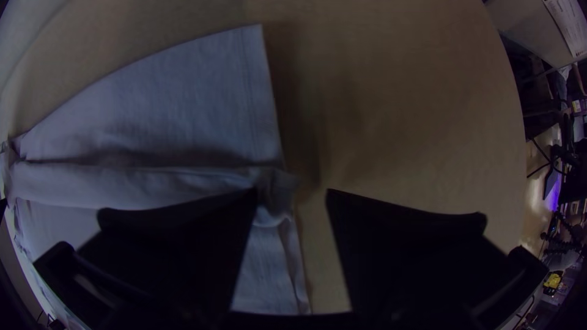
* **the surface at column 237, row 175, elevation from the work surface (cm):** 2
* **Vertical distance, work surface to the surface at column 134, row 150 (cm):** 0
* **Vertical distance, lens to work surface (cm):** 12
